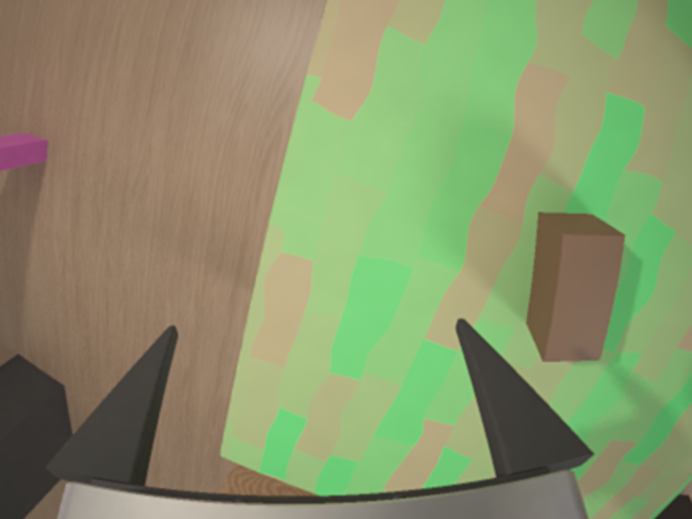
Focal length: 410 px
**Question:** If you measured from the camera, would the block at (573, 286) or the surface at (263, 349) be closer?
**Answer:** The block at (573, 286), it seems.

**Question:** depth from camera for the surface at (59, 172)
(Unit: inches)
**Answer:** Estimated at 44.7 inches.

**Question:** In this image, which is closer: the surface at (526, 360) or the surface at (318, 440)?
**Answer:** The surface at (526, 360) is nearer the lens.

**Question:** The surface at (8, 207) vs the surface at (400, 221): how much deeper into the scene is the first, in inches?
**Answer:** Roughly 37.1 inches.

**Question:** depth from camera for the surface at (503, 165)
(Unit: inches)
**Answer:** Maybe 10.5 inches.

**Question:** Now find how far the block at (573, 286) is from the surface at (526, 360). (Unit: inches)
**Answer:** 4.2 inches

